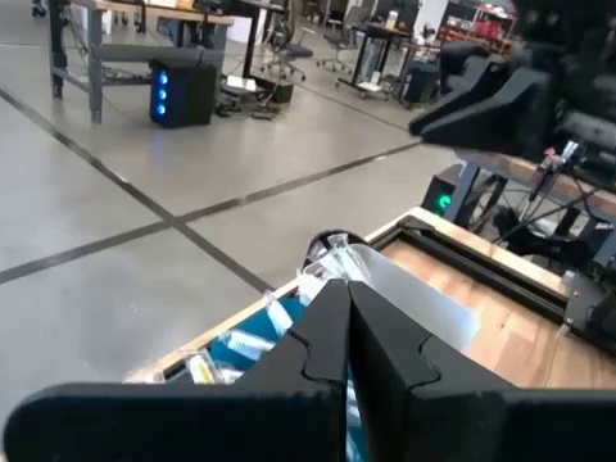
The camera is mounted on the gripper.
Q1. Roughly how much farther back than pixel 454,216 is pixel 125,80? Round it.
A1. 5 ft

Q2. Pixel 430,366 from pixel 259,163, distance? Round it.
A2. 10 ft

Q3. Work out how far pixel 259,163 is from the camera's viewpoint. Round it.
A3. 10 ft

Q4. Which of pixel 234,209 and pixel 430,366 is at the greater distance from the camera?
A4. pixel 234,209

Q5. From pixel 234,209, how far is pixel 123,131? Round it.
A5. 4 ft

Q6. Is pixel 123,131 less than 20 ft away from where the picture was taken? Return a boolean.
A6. true

